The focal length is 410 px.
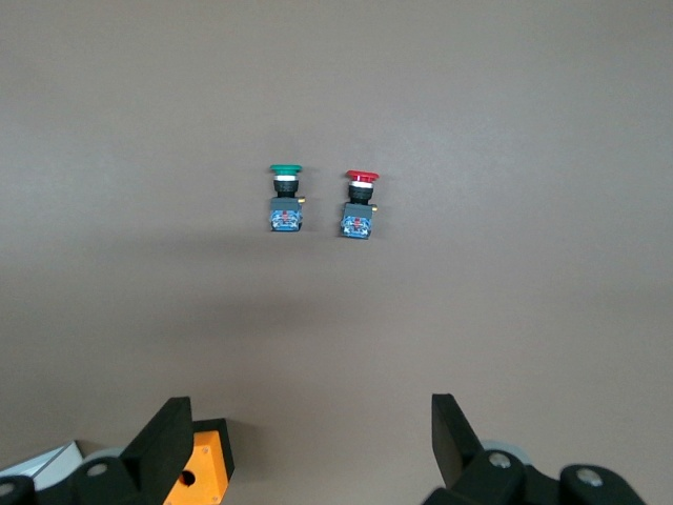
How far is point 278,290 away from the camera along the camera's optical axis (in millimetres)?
518

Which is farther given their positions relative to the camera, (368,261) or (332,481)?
(332,481)

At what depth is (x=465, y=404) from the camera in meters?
0.531

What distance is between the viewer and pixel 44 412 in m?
0.549

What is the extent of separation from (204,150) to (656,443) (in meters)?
0.693

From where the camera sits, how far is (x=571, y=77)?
0.471 m

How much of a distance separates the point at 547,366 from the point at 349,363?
0.836 ft

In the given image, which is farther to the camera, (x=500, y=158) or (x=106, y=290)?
(x=106, y=290)

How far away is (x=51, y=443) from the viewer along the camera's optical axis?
0.554m

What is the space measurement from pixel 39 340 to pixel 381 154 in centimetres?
50.9

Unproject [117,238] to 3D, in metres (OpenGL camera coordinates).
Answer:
(-0.282, 0.020, -0.514)

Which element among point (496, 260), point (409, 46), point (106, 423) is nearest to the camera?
point (409, 46)

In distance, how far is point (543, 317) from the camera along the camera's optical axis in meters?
0.512

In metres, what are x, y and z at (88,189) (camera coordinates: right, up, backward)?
(-0.314, 0.081, -0.507)

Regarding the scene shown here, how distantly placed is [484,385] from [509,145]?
304mm

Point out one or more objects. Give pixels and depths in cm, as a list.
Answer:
- green button (285, 197): 48.2 cm
- orange box (199, 473): 48.7 cm

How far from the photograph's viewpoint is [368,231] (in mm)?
479

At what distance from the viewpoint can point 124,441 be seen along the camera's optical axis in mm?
551
